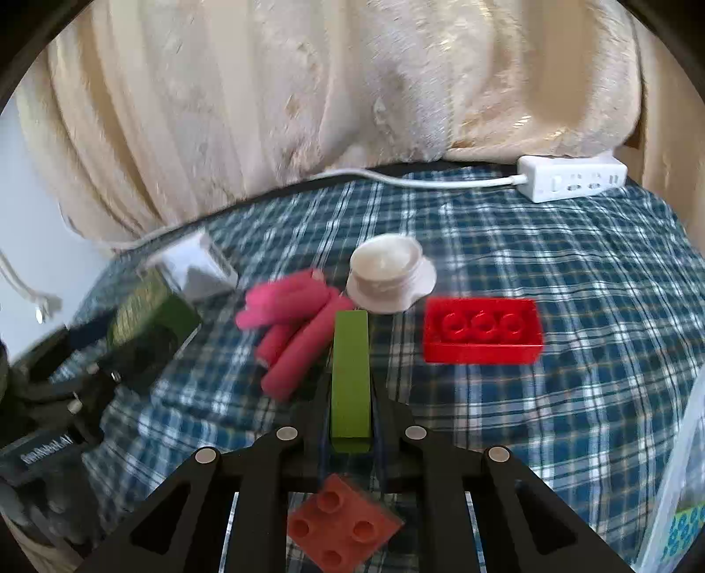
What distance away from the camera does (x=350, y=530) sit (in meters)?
0.066

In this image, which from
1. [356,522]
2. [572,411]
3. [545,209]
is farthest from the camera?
[545,209]

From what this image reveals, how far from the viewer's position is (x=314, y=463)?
0.068 m

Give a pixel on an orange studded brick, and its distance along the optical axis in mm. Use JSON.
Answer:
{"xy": [342, 527], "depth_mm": 68}

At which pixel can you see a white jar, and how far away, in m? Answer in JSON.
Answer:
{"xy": [390, 278], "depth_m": 0.166}

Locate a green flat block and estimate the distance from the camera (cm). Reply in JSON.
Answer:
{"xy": [350, 379], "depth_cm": 10.2}

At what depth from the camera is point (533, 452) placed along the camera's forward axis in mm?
95

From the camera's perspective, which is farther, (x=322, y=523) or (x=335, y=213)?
(x=335, y=213)

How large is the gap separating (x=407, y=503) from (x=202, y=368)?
0.563 ft

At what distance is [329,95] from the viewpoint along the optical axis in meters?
0.244

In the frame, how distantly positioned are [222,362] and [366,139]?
0.995 ft

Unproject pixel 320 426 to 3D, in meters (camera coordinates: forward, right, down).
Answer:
(0.082, -0.011, 0.037)

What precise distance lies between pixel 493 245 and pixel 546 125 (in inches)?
6.79

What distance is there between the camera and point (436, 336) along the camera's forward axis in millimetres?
133

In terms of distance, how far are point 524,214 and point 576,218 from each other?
0.061 m

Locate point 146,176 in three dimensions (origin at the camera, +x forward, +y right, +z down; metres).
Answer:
(0.363, -0.404, -0.260)

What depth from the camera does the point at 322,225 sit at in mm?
274

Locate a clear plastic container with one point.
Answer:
(681, 476)

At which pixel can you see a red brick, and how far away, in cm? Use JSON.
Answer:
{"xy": [483, 329], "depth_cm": 12.8}

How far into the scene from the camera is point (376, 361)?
15.5cm

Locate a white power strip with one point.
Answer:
(573,179)

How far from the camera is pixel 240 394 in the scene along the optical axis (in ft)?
0.531

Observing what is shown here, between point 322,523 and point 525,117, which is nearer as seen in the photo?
point 322,523
